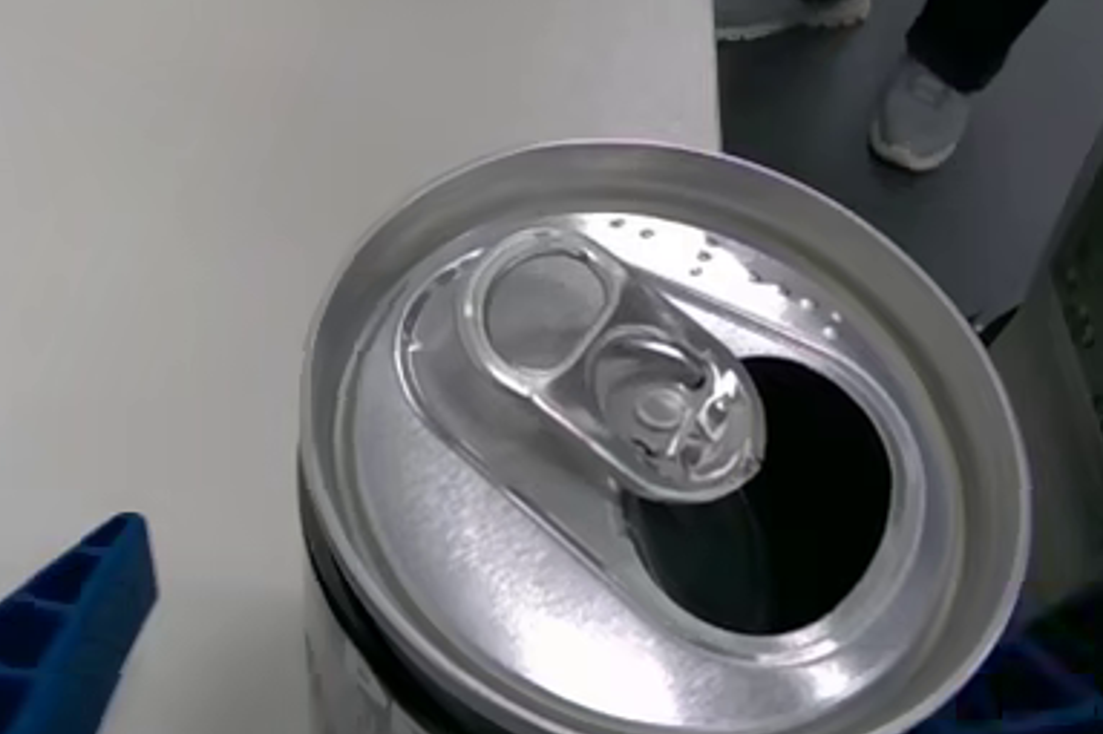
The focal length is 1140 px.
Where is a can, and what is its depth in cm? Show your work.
Location: (609, 542)
Endpoints: (310, 596), (1023, 568)
Size in the image = sqrt((1023 - 310)**2 + (596 - 568)**2) = 714 px
True size ~ 4.9 cm
Distance from the camera = focal length * true size / size in the image = 1140 * 4.9 / 714 = 7.8 cm
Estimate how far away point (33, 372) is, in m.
0.20
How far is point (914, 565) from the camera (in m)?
0.08
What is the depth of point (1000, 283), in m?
1.36
